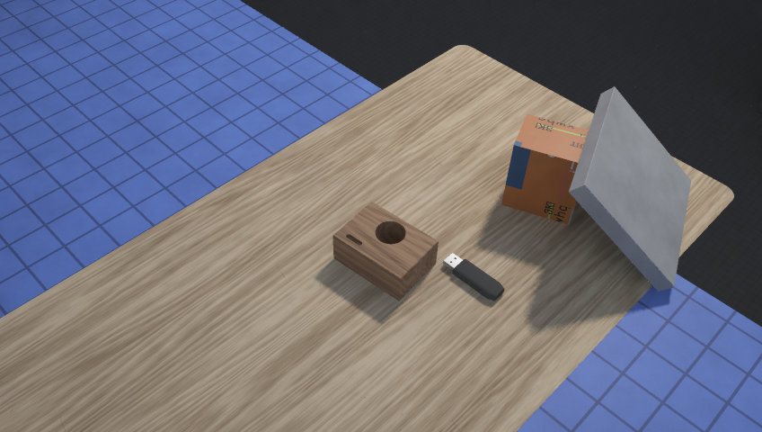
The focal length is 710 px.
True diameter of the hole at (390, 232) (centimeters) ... 2.5
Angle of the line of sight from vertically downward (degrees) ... 43
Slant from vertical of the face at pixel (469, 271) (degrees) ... 89
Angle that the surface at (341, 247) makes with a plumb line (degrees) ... 1
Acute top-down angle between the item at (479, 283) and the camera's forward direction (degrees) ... 48
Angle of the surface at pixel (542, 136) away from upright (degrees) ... 90
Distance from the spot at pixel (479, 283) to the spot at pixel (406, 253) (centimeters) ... 6.4
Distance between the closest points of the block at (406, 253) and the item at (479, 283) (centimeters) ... 0.6
